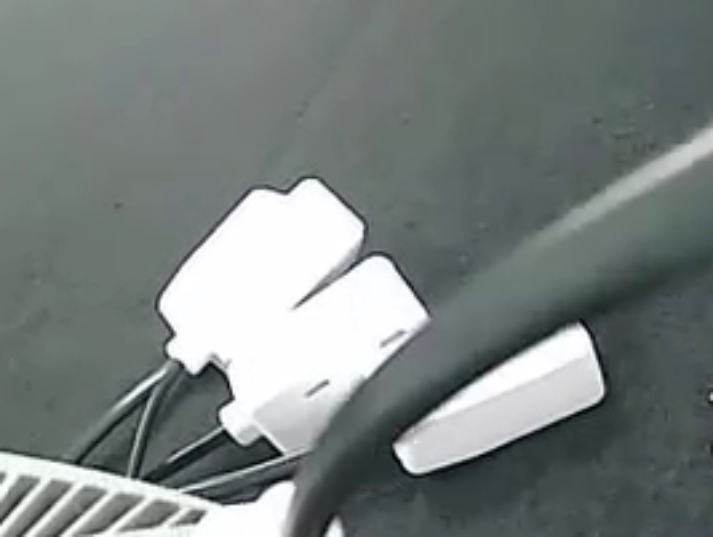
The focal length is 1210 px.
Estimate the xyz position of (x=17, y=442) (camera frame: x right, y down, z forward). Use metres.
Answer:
(-0.094, 0.048, 0.332)

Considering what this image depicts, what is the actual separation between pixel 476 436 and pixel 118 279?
0.476ft

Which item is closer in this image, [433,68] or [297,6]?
[433,68]

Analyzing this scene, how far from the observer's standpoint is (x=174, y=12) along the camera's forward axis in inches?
18.00

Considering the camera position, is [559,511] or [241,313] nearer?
[559,511]

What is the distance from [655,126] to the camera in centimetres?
30.8

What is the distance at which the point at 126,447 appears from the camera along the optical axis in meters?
0.31

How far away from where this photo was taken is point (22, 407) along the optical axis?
1.118 feet

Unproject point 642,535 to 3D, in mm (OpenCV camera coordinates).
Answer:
(56, 52, 233)

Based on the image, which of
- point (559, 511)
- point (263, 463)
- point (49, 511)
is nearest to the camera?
point (49, 511)

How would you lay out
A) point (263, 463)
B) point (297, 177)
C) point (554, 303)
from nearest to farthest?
point (554, 303) → point (263, 463) → point (297, 177)

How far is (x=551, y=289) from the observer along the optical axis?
70 mm

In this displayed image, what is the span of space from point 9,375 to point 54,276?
0.125ft

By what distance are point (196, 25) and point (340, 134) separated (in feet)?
0.35

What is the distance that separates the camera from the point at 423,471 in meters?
0.26

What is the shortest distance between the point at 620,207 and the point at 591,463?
19.1 centimetres

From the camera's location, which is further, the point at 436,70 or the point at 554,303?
the point at 436,70

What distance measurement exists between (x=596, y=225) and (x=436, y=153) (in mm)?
272

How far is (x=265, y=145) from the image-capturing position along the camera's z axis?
375 millimetres

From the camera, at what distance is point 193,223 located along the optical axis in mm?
364

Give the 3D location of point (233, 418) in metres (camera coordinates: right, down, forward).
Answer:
(-0.029, 0.036, 0.286)

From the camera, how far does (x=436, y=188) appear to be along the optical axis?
0.33 meters

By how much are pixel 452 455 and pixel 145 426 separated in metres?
0.09
